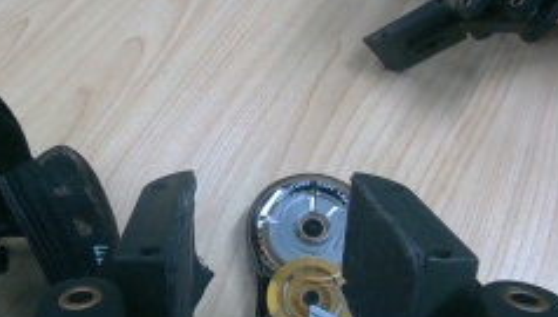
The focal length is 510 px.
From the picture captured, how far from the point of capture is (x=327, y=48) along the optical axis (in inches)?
10.68

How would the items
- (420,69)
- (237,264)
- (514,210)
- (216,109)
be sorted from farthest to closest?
(420,69) → (216,109) → (514,210) → (237,264)

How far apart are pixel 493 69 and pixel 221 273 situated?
0.566 feet

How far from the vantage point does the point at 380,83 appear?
25.9 centimetres

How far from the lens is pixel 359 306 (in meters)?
0.099

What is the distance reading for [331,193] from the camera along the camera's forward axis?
0.200 m

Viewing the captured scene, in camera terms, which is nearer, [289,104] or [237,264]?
[237,264]

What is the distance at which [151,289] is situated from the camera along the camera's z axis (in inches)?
2.92

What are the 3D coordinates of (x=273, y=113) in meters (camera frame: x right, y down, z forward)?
(-0.004, -0.020, 0.243)

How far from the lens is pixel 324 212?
0.197 meters

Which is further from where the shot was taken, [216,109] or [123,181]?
[216,109]

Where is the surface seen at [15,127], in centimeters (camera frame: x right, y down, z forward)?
(-8.2, -1.0, 15.2)

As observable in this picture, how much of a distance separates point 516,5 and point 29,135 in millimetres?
211

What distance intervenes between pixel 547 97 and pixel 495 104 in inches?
1.03

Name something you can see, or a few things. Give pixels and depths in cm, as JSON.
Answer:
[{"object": "dispenser", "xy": [308, 280], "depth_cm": 18.1}, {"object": "black strap", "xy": [45, 210], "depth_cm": 12.9}]

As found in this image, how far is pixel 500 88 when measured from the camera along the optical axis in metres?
0.262

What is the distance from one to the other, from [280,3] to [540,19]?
0.429ft

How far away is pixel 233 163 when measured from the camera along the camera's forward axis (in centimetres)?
22.4
